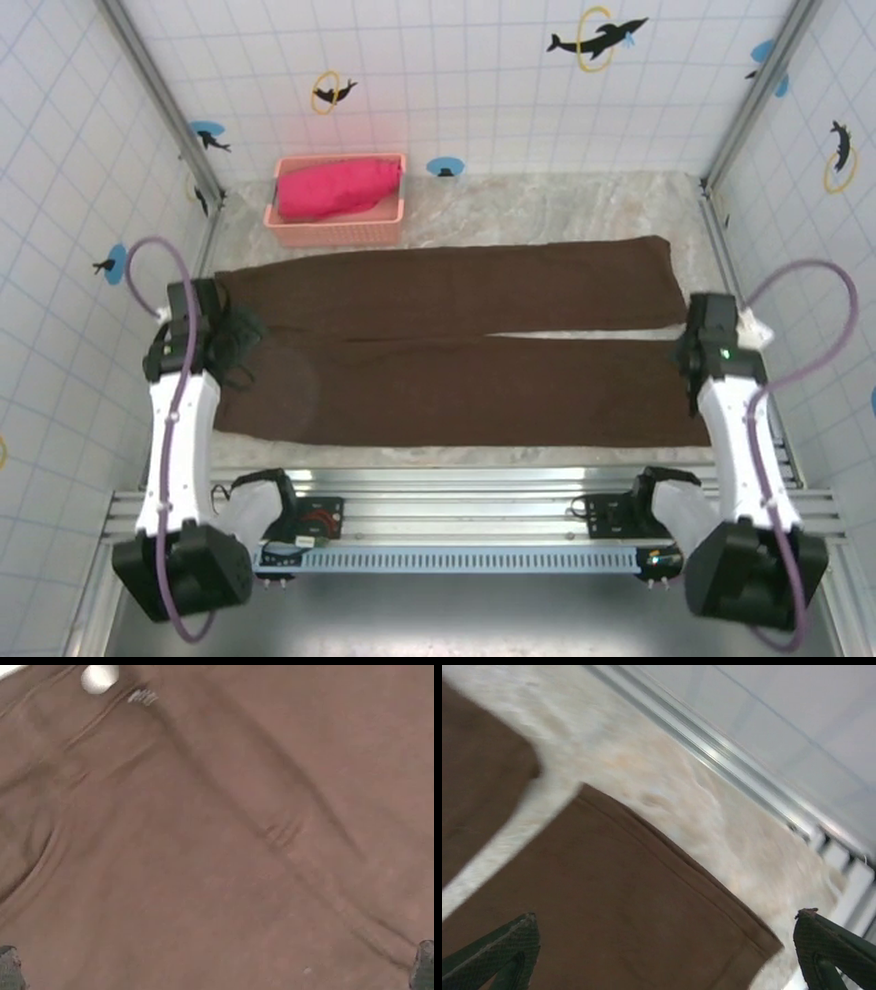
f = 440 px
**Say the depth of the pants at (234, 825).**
27.2 centimeters.

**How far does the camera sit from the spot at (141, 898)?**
25.5 centimeters.

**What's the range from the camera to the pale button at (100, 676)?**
26.1 centimeters.

